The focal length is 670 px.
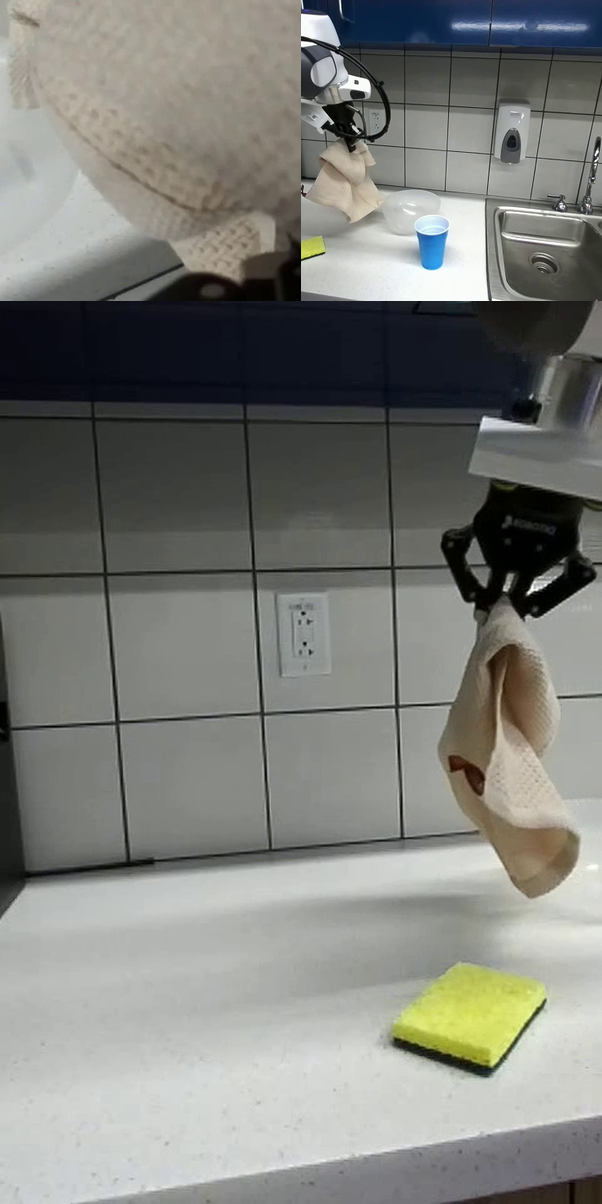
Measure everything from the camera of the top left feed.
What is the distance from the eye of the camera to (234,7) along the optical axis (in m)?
0.12

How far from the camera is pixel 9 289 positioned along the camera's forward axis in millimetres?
593

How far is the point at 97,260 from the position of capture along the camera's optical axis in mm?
598

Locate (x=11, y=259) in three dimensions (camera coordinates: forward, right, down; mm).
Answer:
(567, -115, 91)

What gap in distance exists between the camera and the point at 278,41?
0.391ft

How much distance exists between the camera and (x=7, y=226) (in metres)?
0.45

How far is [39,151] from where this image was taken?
42.8 cm

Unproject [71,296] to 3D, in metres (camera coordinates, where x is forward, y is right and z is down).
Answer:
(0.624, -0.072, 0.135)

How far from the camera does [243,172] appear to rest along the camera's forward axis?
12.8 cm

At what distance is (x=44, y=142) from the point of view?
42.4 centimetres

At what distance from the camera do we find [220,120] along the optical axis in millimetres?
128

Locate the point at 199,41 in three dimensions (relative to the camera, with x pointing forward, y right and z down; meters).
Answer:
(0.128, 0.009, -0.021)
